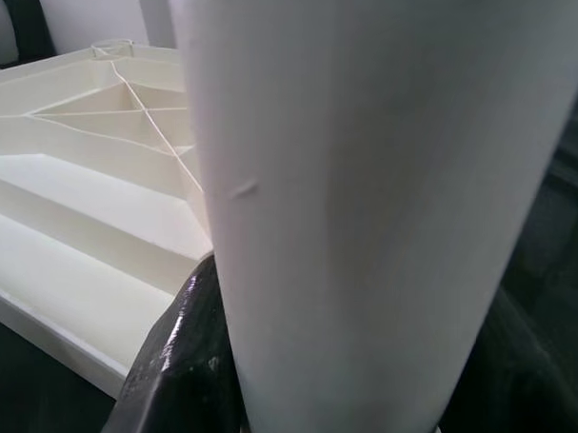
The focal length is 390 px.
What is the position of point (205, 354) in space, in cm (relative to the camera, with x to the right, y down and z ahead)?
(-1.3, 2.1, 5.8)

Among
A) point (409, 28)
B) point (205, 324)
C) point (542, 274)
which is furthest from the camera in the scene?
point (542, 274)

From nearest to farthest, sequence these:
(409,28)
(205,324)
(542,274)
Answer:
(409,28) < (205,324) < (542,274)

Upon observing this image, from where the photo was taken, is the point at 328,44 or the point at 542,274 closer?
the point at 328,44

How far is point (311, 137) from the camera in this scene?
4.6cm

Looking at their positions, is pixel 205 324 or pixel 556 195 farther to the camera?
pixel 556 195

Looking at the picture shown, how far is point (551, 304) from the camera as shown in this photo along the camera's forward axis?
0.578ft

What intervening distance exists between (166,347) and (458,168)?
0.049 meters

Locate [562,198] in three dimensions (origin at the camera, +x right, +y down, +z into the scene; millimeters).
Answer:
(187, -12, 259)

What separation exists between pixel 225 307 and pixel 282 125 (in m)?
0.031

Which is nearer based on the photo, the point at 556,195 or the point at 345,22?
the point at 345,22

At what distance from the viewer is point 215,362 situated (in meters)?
0.058

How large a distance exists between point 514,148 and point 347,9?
0.028m

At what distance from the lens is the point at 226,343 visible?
0.061 meters

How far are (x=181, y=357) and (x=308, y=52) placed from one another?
0.046 m

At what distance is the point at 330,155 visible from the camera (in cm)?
4.6

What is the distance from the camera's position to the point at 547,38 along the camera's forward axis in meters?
0.043

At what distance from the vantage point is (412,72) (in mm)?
41

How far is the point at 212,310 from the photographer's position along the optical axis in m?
0.064

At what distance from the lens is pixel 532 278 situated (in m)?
0.191

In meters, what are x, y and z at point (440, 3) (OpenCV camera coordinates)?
(0.016, -0.022, 0.039)
